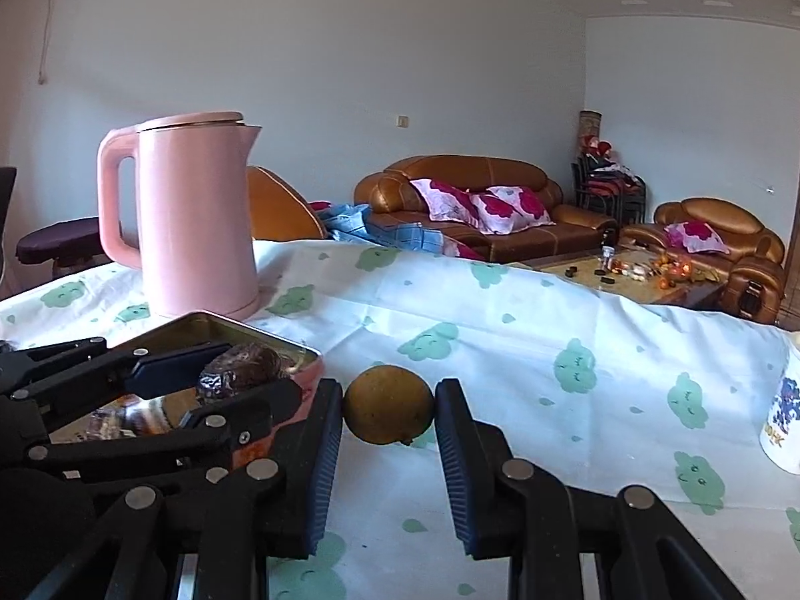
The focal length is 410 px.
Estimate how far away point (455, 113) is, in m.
3.14
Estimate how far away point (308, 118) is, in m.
2.53
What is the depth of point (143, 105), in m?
1.94
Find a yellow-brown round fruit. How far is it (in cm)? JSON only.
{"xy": [386, 402], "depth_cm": 11.3}
